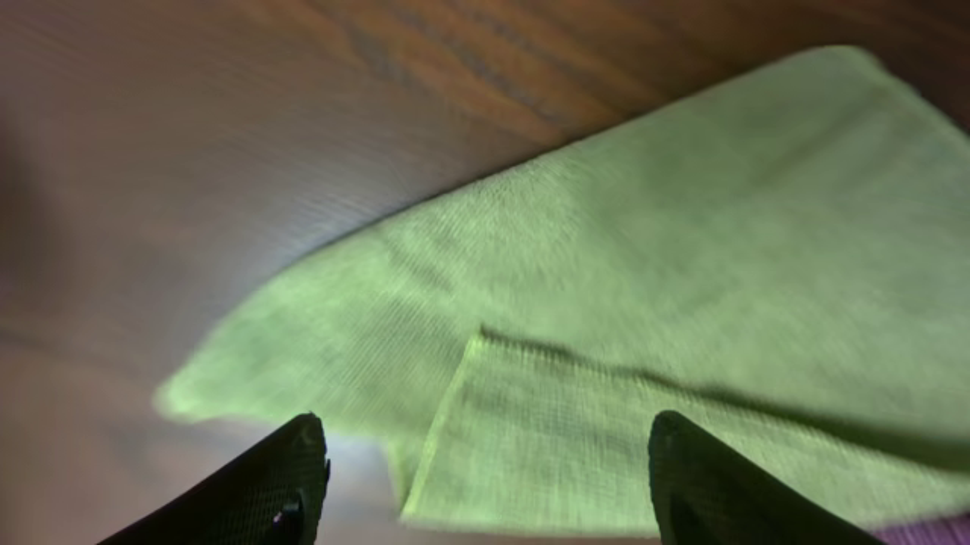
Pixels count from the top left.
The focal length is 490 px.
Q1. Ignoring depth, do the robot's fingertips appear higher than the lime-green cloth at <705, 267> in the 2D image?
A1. No.

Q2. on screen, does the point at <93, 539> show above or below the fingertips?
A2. The point at <93, 539> appears below the fingertips in the image.

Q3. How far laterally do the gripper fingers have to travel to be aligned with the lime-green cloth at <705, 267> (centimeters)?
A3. Roughly 8.9 cm right for the lime-green cloth at <705, 267>.

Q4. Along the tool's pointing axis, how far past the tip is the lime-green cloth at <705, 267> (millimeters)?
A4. Around 106 mm to go.

